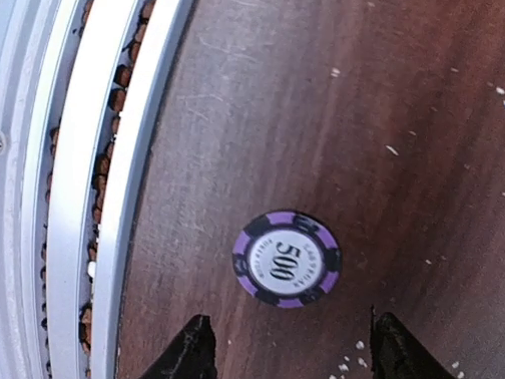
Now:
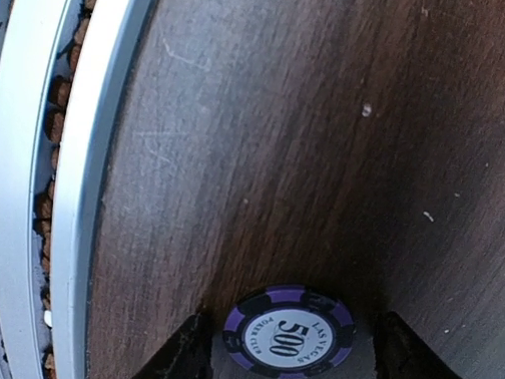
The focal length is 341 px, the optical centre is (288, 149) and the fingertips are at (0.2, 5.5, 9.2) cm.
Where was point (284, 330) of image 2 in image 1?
[281, 252]
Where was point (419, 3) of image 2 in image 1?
out of view
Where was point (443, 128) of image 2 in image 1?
[393, 82]
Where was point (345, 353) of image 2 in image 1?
[332, 278]
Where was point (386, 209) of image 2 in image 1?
[356, 143]
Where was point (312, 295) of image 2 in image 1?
[301, 217]
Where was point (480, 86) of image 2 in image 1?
[419, 50]
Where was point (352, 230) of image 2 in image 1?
[334, 161]
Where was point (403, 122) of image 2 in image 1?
[362, 79]
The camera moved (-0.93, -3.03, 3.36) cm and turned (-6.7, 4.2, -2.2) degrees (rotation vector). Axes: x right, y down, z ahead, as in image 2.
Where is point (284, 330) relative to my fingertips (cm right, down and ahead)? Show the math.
Match in image 1: (281, 252)
Lens distortion: too large to triangulate
Depth: about 9.0 cm
Right of the camera: about -0.1 cm
Down from the camera: about 5.3 cm
From the fingertips = (right, down, depth) - fingertips = (-0.1, 5.3, 9.0) - (0.2, 5.5, 9.2) = (-0.3, -0.2, -0.2) cm
Between the fingers? yes
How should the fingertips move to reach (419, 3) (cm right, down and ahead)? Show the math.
Match in image 1: out of view, so can't triangulate
Depth: about 7.2 cm
Right of the camera: about 3.1 cm
Down from the camera: about -3.5 cm
From the fingertips = (right, down, depth) - fingertips = (3.1, -3.5, 7.2) - (0.2, 5.5, 9.2) = (2.9, -9.0, -2.0) cm
Between the fingers? no
